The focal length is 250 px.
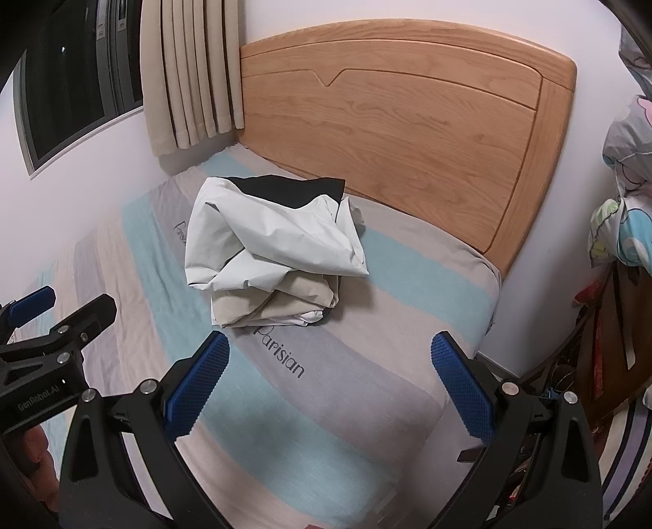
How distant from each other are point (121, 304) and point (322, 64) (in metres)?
0.90

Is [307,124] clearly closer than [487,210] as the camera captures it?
No

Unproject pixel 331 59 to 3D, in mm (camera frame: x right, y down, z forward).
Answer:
(4, -598, 545)

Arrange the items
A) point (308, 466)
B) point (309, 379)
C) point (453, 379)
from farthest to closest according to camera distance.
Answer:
point (309, 379) → point (308, 466) → point (453, 379)

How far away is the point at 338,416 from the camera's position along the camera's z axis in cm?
33.9

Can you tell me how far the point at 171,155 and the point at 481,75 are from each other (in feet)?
3.92

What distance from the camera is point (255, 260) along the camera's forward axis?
0.36m

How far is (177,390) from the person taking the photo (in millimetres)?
65

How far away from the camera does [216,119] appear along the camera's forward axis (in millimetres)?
917

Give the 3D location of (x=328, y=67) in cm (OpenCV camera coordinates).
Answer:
(-0.7, -58.5, 56.8)

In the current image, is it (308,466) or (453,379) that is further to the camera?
(308,466)

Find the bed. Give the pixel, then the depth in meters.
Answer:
(407,399), 0.352 meters

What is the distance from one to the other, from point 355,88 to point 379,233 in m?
0.41

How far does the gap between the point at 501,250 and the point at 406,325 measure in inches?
12.81

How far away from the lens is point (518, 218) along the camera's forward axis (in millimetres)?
452

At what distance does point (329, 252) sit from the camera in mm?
341

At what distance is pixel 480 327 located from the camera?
46.0 centimetres

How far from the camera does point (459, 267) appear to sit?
0.54 meters
